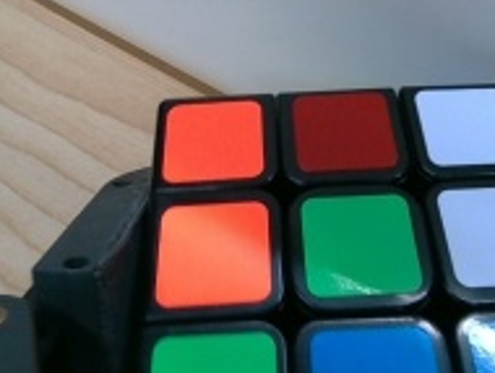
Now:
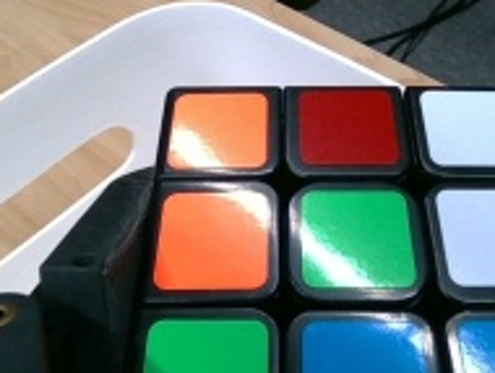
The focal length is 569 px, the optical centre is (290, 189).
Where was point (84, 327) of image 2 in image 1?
on the gripper
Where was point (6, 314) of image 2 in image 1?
on the gripper
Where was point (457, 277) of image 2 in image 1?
moved
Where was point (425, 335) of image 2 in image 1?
moved
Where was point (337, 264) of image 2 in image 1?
moved
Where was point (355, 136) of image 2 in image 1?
moved
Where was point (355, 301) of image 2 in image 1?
moved
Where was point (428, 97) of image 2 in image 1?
moved
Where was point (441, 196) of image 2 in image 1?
moved
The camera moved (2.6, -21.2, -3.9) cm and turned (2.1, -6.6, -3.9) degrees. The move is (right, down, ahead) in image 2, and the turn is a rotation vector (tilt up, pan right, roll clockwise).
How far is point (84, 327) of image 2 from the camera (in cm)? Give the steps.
In image 1: it moves with the camera, so can't triangulate
Depth by eye ≈ 7.1 cm
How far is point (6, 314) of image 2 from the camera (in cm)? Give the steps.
In image 1: it moves with the camera, so can't triangulate
Depth by eye ≈ 6.8 cm
